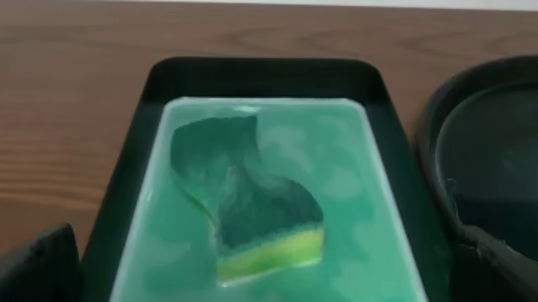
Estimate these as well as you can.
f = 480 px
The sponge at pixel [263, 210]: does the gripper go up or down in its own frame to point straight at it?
Move down.

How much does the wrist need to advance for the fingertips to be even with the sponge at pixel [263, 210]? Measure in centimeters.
Something like 14.5 centimeters.

